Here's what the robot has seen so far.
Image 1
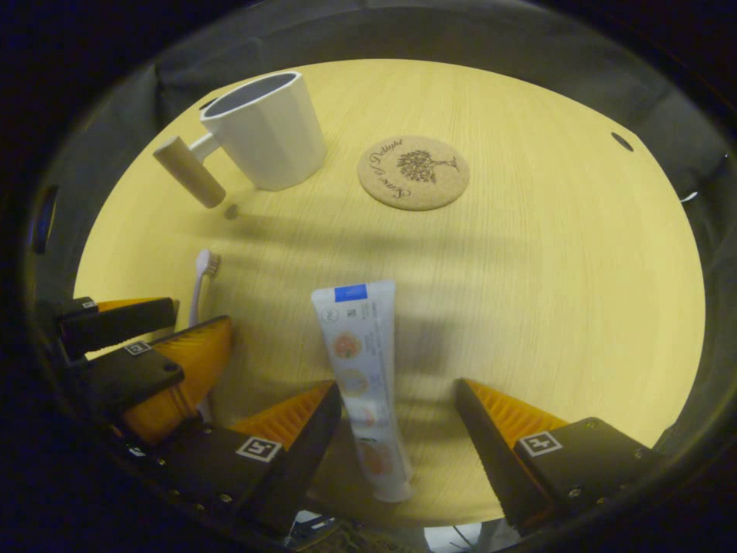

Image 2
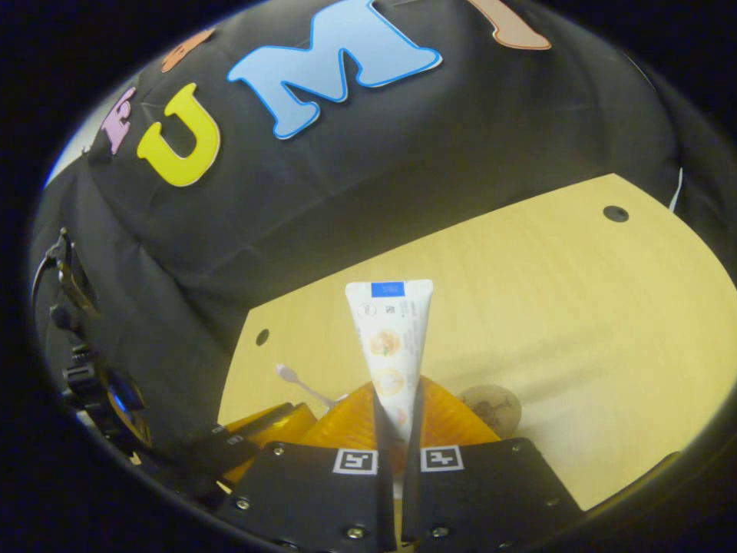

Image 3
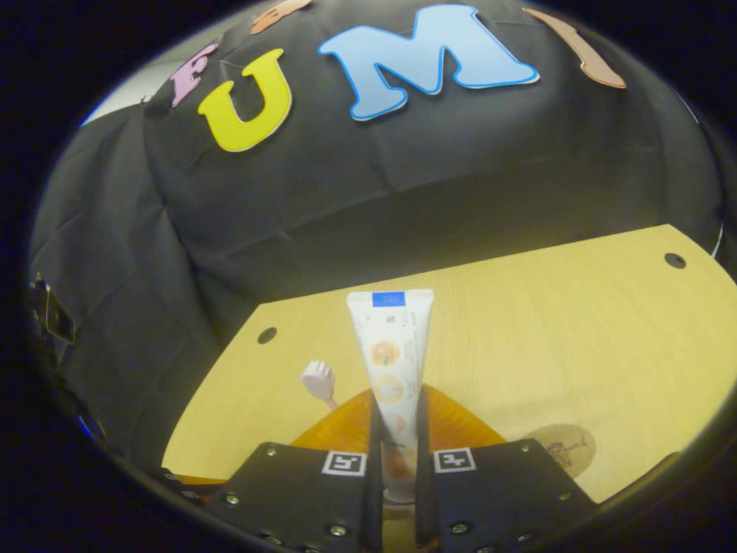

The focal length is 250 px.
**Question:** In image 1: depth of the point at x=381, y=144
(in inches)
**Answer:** 7.2in

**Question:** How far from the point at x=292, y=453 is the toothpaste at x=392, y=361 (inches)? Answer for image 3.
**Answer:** 2.6in

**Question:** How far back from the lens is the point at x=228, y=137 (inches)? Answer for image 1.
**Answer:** 4.3in

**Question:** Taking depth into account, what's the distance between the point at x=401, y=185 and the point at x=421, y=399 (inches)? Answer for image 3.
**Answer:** 15.8in

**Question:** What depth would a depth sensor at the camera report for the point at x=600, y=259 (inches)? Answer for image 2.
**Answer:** 9.5in

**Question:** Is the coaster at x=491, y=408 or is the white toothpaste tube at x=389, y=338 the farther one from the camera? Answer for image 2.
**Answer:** the coaster

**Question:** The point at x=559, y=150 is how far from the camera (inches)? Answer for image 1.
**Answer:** 6.9in

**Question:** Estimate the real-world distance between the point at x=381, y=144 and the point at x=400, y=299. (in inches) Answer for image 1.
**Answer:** 5.9in

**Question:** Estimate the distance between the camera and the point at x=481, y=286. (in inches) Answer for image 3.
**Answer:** 14.7in

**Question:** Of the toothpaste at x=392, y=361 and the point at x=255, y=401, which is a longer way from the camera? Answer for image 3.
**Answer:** the point at x=255, y=401

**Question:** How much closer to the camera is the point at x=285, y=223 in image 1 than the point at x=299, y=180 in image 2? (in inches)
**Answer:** 11.7in

